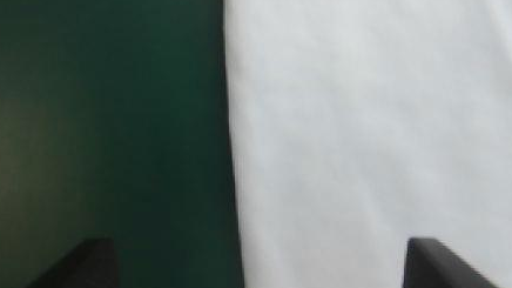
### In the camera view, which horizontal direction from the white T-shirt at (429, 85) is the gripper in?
Left.

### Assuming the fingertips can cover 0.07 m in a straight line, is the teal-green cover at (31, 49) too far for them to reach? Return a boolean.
True

